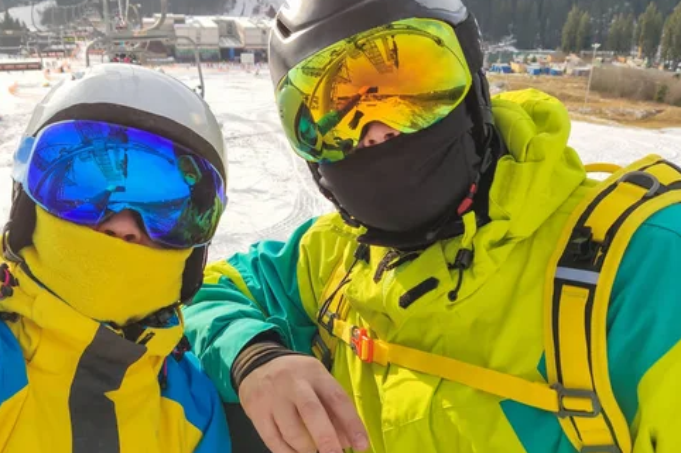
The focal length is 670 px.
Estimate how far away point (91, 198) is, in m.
0.641
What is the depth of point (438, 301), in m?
0.550
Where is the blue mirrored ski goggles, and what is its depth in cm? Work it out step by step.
Location: (123, 179)
Opposite edges: (16, 154), (225, 205)
Apparent size = √((225 − 16)² + (205 − 154)²) = 215 px
Physical size ≈ 21.0 cm
Distance = focal length × physical size / apparent size = 670 × 21.0 / 215 = 65.4 cm
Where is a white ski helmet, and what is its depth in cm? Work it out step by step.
Location: (133, 112)
Opposite edges: (14, 185), (201, 98)
Apparent size = √((201 − 14)² + (185 − 98)²) = 206 px
Physical size ≈ 21.0 cm
Distance = focal length × physical size / apparent size = 670 × 21.0 / 206 = 68.3 cm
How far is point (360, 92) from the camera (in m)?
0.608
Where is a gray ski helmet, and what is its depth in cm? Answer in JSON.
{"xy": [370, 6], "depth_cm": 61.0}
